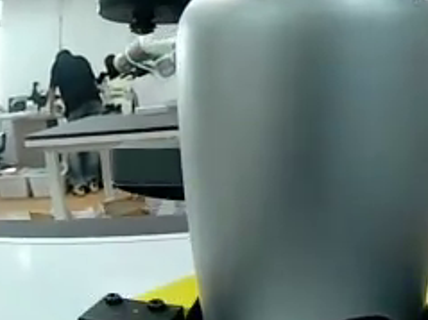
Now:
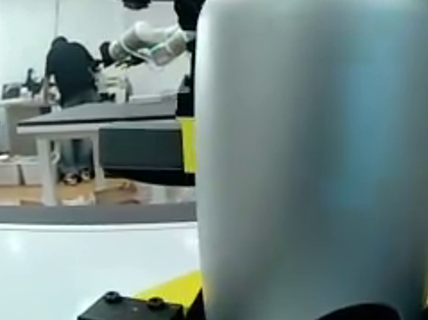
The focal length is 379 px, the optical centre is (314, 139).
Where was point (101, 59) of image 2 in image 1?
[106, 72]
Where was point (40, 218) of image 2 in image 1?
[50, 232]
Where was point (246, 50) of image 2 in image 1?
moved
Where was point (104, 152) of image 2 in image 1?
[112, 165]
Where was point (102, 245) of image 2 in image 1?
[116, 257]
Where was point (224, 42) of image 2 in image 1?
moved
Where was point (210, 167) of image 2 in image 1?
moved
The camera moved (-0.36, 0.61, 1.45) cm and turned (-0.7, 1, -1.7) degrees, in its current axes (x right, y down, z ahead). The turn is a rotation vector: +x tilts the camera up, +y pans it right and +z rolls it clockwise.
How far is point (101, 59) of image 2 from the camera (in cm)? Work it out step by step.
Same point in image 1: (106, 72)
Lens distortion: too large to triangulate
Estimated depth: about 157.5 cm
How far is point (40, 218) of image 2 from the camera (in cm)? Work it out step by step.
Same point in image 1: (50, 232)
Lens distortion: too large to triangulate
Estimated depth: about 39.2 cm
